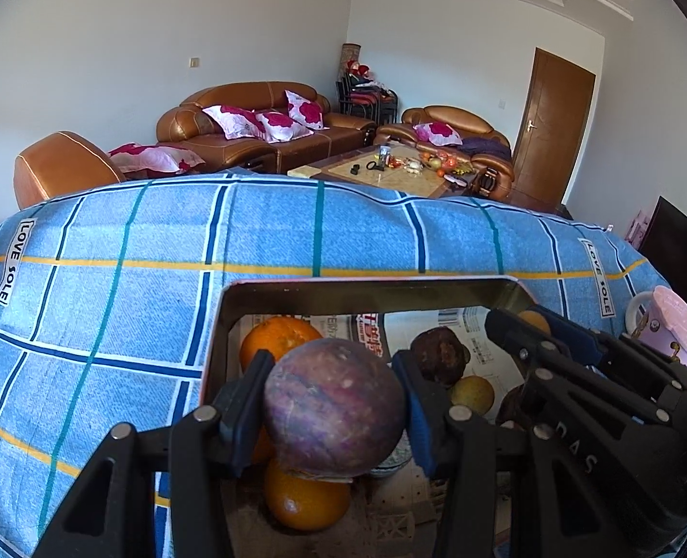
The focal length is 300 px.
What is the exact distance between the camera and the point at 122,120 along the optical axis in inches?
57.26

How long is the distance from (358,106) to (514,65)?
222.1 centimetres

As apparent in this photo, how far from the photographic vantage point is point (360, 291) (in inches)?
6.99

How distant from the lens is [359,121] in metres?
2.968

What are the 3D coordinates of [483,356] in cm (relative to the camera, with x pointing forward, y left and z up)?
(18.8, -10.0, -5.4)

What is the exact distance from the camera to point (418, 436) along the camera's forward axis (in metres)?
0.076

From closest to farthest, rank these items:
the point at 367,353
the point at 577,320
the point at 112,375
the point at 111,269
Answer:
the point at 367,353 < the point at 112,375 < the point at 111,269 < the point at 577,320

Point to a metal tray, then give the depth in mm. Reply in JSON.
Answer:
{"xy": [369, 286], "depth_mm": 175}

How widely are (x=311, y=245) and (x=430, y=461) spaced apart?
16.8 cm

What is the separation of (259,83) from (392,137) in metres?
1.504

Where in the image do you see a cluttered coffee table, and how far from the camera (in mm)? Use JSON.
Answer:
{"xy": [389, 170], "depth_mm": 1529}

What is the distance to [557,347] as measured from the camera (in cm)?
9.9

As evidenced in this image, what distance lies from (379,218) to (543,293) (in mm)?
167

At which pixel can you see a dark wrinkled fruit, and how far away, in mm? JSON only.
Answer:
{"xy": [439, 353], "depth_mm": 155}

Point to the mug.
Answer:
[673,333]

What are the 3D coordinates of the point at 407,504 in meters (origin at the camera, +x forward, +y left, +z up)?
(0.108, -0.032, -0.108)

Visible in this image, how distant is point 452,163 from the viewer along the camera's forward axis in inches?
64.98

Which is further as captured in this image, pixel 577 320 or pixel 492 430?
pixel 577 320

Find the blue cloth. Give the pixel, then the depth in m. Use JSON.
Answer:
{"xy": [99, 290], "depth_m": 0.167}

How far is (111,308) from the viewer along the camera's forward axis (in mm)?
165

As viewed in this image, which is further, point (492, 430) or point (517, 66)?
point (517, 66)

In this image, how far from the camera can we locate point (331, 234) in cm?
21.4

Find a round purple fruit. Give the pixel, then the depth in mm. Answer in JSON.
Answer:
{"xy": [335, 406], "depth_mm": 75}
